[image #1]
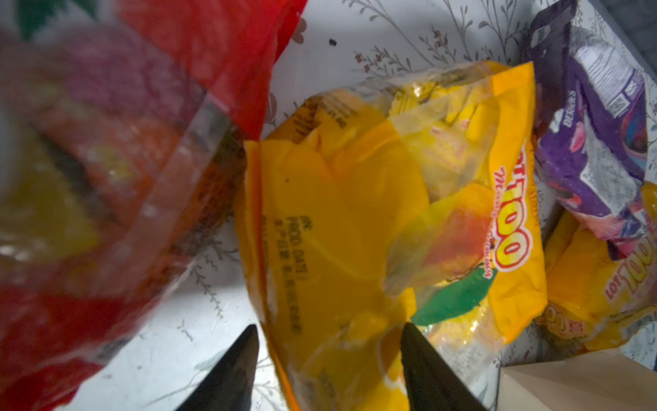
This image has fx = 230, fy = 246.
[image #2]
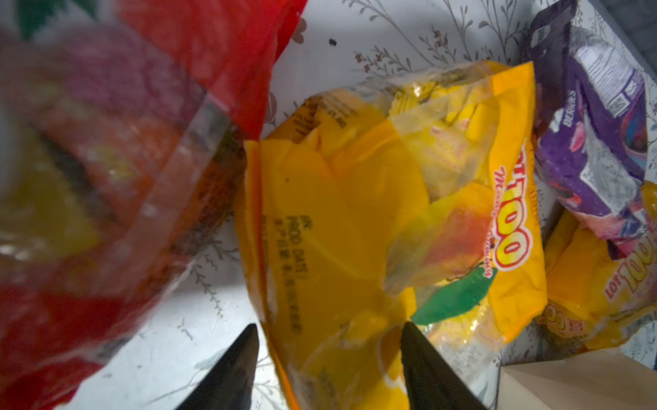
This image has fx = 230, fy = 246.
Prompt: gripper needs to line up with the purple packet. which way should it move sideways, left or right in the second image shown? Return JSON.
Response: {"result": "right"}

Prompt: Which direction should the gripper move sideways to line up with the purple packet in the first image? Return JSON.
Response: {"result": "right"}

